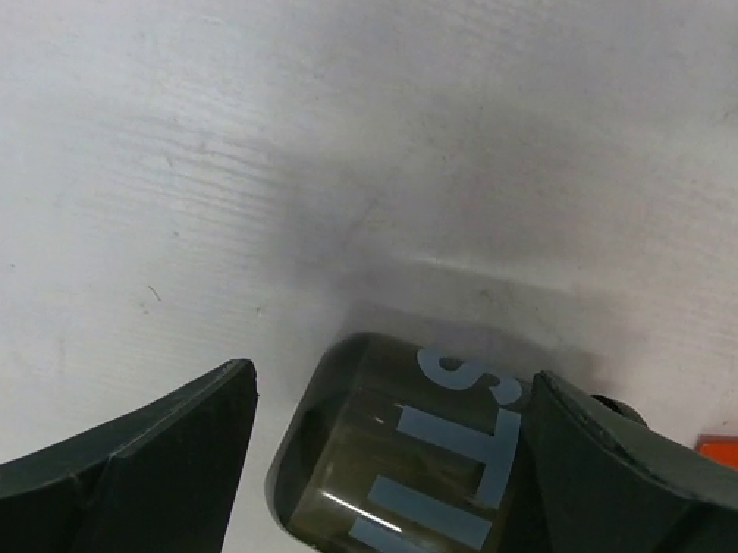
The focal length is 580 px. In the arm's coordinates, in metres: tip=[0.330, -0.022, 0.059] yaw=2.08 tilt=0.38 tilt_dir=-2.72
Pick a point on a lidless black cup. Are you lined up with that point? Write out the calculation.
Lidless black cup: at (404, 477)
Spot straight below the gripper: (391, 294)
Error right in the picture ≈ 0.003 m
Error up in the picture ≈ -0.019 m
Picture right, in the arm's axes = (cos(yaw), sin(yaw)) = (cos(2.08), sin(2.08)) = (-0.487, 0.873)
Picture up, in the arm's axes = (-sin(yaw), cos(yaw)) = (-0.873, -0.487)
Move = error right · picture right + error up · picture up = 0.003 · (-0.487, 0.873) + (-0.019) · (-0.873, -0.487) = (0.015, 0.012) m
Goal = tip + move = (0.330, -0.022) + (0.015, 0.012) = (0.345, -0.010) m
Distance to move = √(0.015² + 0.012²) = 0.019 m
Lined up (within 0.02 m)? 0.019 < 0.02, so yes
